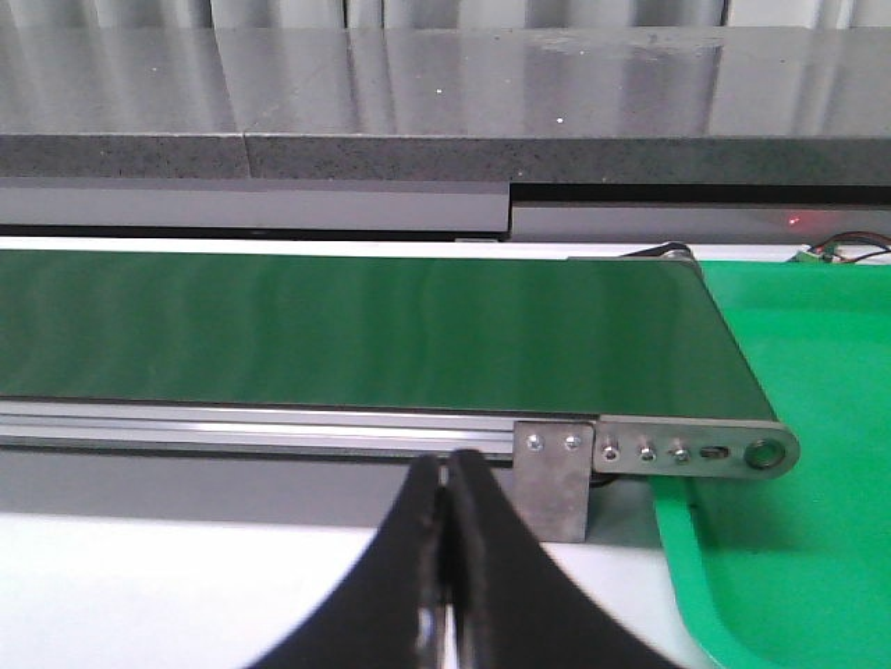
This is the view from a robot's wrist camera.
With depth held fixed, what translation aligns the gripper with the green tray at (781, 563)?
Go 14.4 cm to the right and 13.2 cm down.
Report the distance the green tray at (781, 563) lies ahead of the fingertips along the gripper's heading.
Around 14.0 cm to go.
